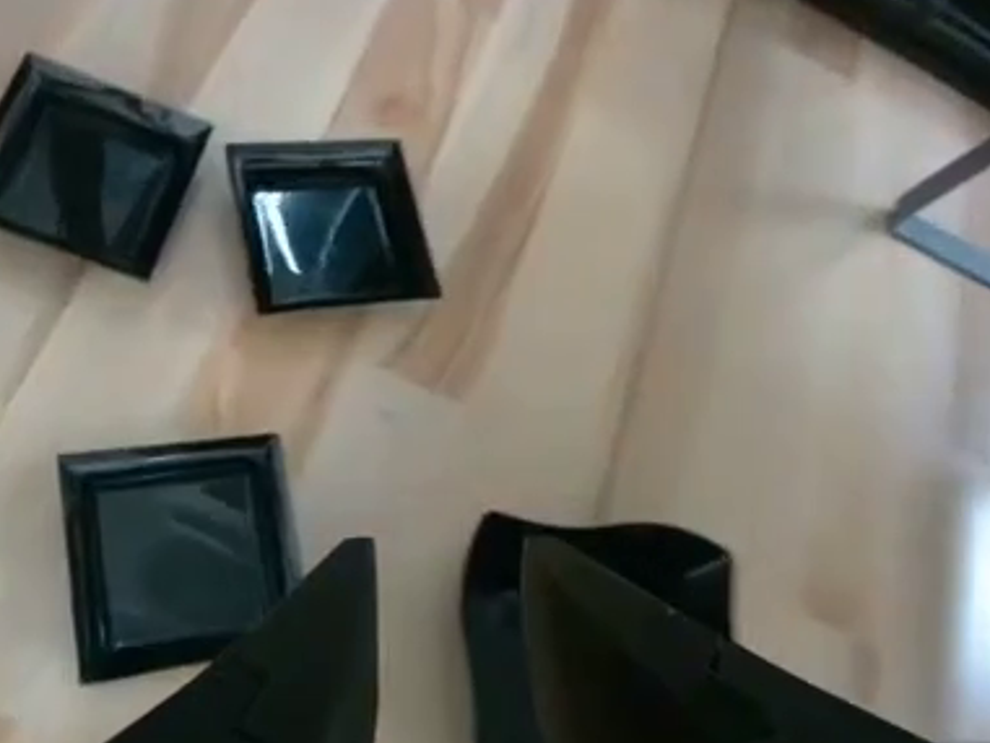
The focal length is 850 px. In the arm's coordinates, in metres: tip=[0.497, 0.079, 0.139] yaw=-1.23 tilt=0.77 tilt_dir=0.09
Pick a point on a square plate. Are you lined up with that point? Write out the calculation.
Square plate: at (185, 554)
Where the gripper would land, going straight down: (298, 690)
Offset right in the image ≈ -0.035 m
Offset up in the image ≈ 0.036 m
Image right, in the arm's axes = (cos(yaw), sin(yaw)) = (cos(-1.23), sin(-1.23)) = (0.334, -0.942)
Image up, in the arm's axes = (-sin(yaw), cos(yaw)) = (0.942, 0.334)
Move = offset right × image right + offset up × image up = -0.035 × (0.334, -0.942) + 0.036 × (0.942, 0.334) = (0.022, 0.045) m
Target = tip + move = (0.497, 0.079) + (0.022, 0.045) = (0.519, 0.124) m
Length of the move = √(0.022² + 0.045²) = 0.050 m
Lined up (within 0.02 m)? 0.050 ≥ 0.02, so no
